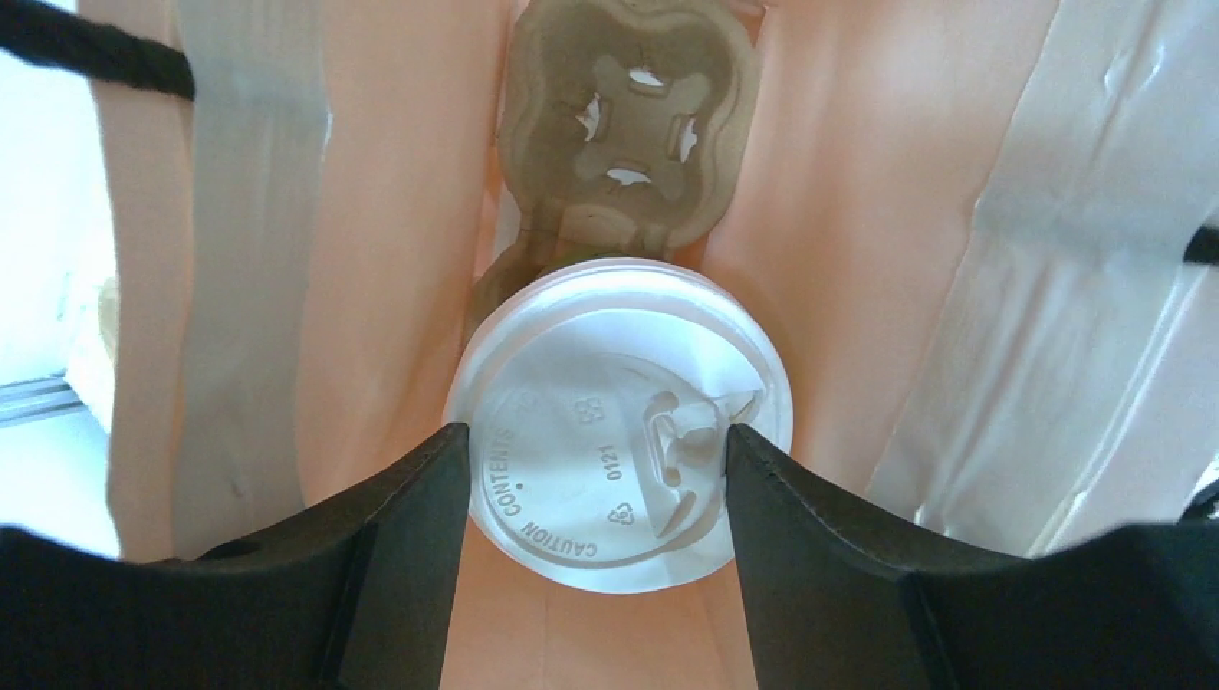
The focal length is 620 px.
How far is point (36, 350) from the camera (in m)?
0.618
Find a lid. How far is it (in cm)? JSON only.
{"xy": [615, 367], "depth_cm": 14.2}
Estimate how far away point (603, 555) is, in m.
0.153
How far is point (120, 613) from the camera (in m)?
0.044
